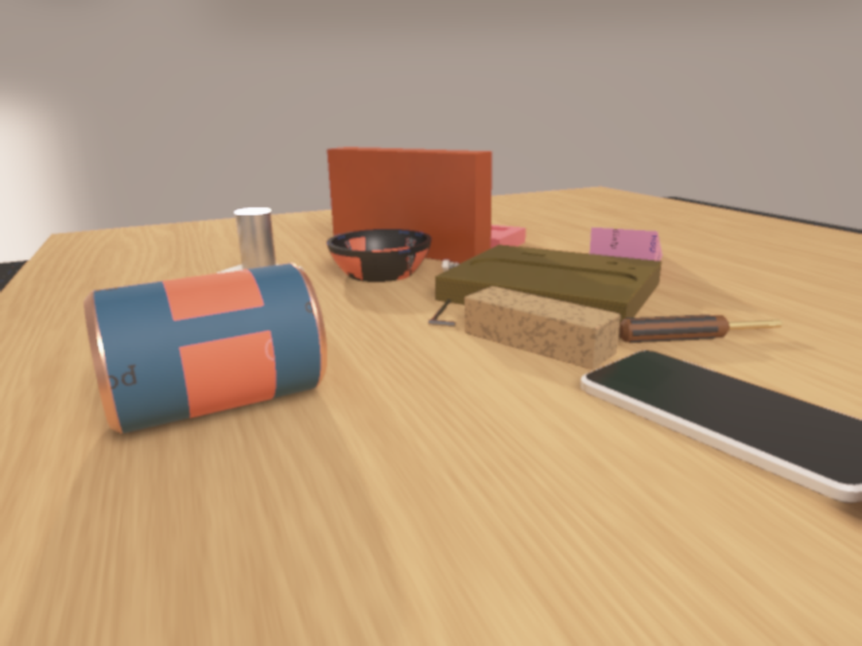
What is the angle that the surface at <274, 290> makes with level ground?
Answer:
Approx. 34°
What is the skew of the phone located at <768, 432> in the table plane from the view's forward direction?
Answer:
Approx. 37°
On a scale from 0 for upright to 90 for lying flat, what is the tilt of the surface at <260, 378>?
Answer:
Approx. 18°
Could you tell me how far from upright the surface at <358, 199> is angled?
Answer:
Approx. 0°
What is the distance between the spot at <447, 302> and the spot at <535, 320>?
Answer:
Approx. 12 cm
